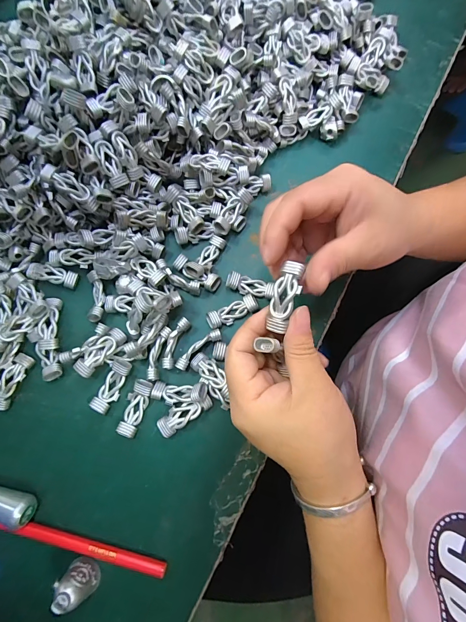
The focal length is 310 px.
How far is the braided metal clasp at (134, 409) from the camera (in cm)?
25.2
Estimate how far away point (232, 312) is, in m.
0.265
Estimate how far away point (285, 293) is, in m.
0.195
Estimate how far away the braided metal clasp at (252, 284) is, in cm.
27.6
